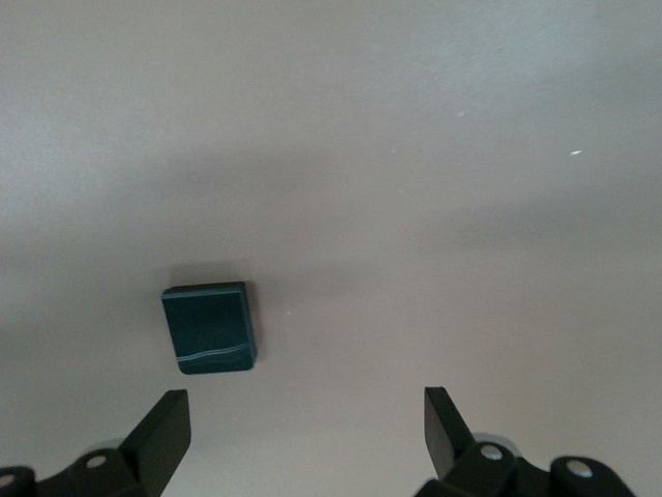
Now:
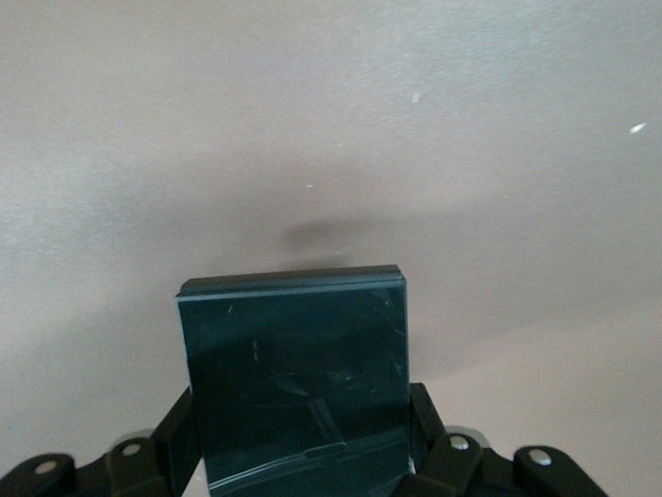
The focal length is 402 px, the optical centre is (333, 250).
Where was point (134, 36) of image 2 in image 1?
[323, 55]
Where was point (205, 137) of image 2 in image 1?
[346, 114]
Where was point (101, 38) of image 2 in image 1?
[306, 53]
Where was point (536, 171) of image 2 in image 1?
[517, 165]
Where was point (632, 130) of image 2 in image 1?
[572, 152]
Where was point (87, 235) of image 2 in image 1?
[269, 155]
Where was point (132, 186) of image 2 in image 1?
[301, 133]
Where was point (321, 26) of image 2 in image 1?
[419, 68]
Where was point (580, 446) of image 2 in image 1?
[514, 334]
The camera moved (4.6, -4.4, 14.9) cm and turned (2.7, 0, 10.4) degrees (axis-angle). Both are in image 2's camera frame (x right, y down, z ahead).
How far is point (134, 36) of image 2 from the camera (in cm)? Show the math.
In image 1: (323, 55)
Lens distortion: small
Corrected for the turn = (323, 55) rotated by (-2.7, 0, -10.4) degrees = (291, 83)
Shift in x = 291 - 134 = 157 px
Pixels from centre = 291 - 333 = -42 px
Depth = (focal length × move right - pixels from centre × move ahead) / shift = (402 × 4.6 - (-42) × 14.9) / 157 = (1849.2 - (-625.8)) / 157 = 2475 / 157 = 15.8 cm
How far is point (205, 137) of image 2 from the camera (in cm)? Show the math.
In image 1: (346, 114)
Lens distortion: small
Corrected for the turn = (346, 114) rotated by (-2.7, 0, -10.4) degrees = (323, 135)
Shift in x = 323 - 205 = 118 px
Pixels from centre = 323 - 333 = -10 px
Depth = (focal length × move right - pixels from centre × move ahead) / shift = (402 × 4.6 - (-10) × 14.9) / 118 = (1849.2 - (-149)) / 118 = 1998.2 / 118 = 16.9 cm
